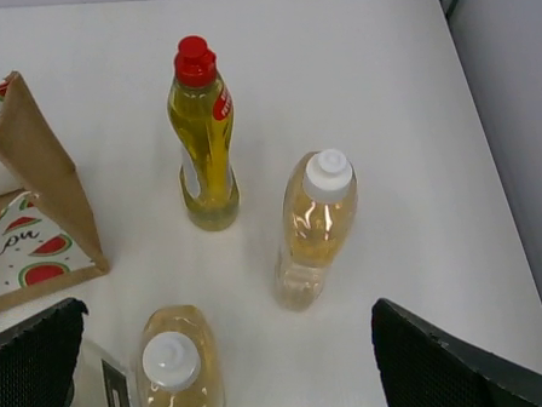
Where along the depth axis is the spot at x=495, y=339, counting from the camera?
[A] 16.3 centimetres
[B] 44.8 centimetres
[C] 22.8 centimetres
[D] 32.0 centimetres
[B]
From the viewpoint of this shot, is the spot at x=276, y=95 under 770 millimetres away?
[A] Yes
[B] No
[A]
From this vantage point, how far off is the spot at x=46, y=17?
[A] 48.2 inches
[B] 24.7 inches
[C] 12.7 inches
[B]
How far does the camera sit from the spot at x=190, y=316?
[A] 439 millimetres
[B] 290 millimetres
[B]
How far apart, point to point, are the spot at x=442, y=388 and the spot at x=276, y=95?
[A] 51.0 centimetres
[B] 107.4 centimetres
[A]
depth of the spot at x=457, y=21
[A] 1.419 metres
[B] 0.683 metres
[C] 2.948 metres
[B]
